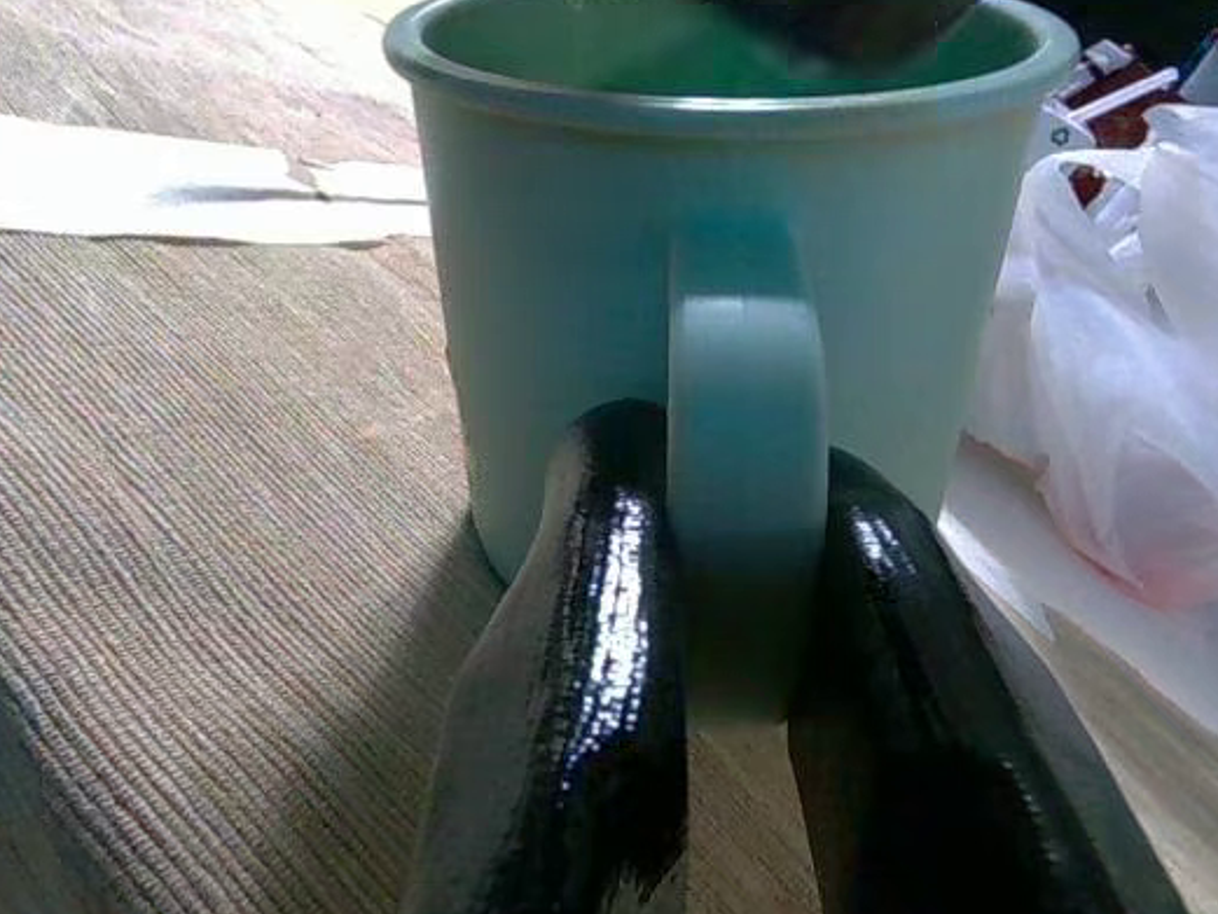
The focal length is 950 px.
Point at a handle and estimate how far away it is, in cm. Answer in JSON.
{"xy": [749, 445], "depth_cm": 7.2}
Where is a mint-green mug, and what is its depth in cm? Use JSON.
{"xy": [714, 227], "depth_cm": 9.0}
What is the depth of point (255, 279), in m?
0.179
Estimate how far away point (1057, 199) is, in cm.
26.2
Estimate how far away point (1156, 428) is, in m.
0.271
